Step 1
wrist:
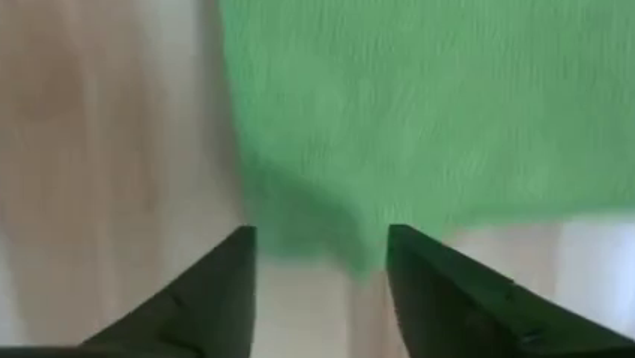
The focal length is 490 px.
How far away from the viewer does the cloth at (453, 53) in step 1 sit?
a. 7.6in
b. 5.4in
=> b. 5.4in
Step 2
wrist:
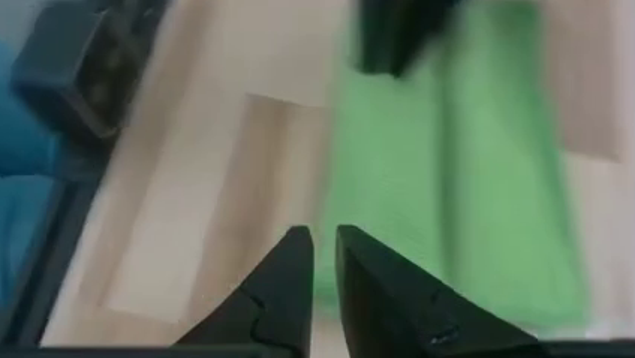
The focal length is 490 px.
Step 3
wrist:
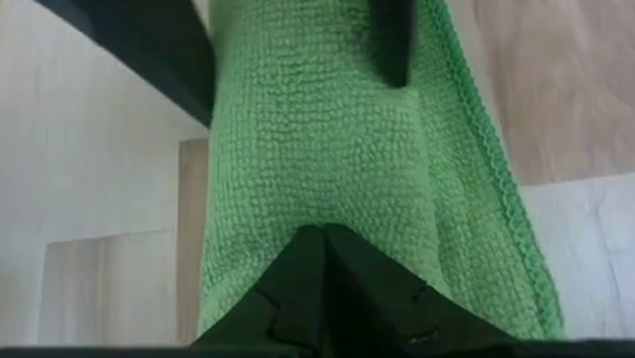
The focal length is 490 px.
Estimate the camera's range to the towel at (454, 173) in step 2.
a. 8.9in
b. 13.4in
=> a. 8.9in
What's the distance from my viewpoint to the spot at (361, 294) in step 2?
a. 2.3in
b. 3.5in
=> b. 3.5in
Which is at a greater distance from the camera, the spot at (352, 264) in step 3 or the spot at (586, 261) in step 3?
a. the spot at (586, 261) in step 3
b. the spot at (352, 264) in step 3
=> a. the spot at (586, 261) in step 3
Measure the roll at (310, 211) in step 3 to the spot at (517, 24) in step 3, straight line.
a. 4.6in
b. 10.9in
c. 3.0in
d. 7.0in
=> c. 3.0in
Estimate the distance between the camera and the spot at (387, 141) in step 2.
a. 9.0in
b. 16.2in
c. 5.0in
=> a. 9.0in
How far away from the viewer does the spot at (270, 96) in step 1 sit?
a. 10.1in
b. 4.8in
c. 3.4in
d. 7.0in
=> b. 4.8in
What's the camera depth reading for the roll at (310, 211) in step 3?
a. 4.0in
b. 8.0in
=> a. 4.0in
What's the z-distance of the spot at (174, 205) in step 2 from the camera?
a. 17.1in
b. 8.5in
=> b. 8.5in
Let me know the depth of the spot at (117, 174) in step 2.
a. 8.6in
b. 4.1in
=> a. 8.6in
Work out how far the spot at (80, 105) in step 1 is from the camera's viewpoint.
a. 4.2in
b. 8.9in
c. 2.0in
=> a. 4.2in
